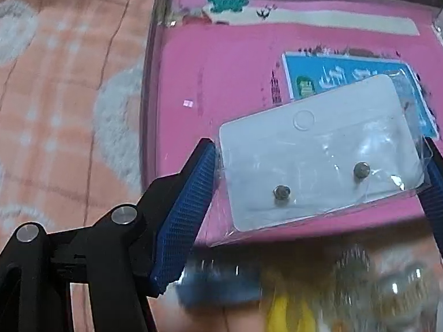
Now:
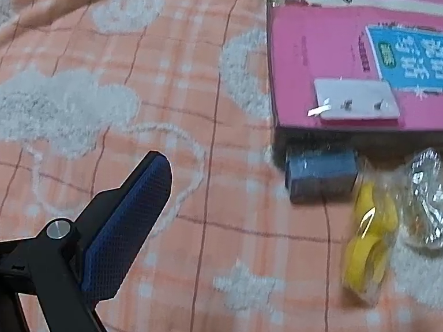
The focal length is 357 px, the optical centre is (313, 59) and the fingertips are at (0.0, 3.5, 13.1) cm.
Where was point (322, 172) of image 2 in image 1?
[220, 290]
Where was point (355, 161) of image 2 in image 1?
[259, 276]
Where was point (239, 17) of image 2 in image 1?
[123, 44]
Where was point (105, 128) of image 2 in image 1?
out of view
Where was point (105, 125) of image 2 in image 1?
out of view
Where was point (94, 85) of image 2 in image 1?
out of view
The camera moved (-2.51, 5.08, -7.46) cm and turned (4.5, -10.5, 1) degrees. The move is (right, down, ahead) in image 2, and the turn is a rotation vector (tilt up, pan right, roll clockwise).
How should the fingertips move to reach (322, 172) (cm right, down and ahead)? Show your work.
Match in image 1: (220, 290)
Lens distortion: too large to triangulate
Depth ≈ 20.4 cm
Right of the camera ≈ 0.6 cm
Down from the camera ≈ 6.7 cm
From the fingertips = (right, down, depth) - fingertips = (0.6, 6.7, 20.4) - (0.0, 3.5, 13.1) = (0.6, 3.2, 7.3) cm
Between the fingers? no
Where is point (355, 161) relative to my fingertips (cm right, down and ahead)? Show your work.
Match in image 1: (259, 276)
Lens distortion: too large to triangulate
Depth ≈ 21.2 cm
Right of the camera ≈ 2.6 cm
Down from the camera ≈ 6.3 cm
From the fingertips = (right, down, depth) - fingertips = (2.6, 6.3, 21.2) - (0.0, 3.5, 13.1) = (2.6, 2.8, 8.1) cm
Between the fingers? no
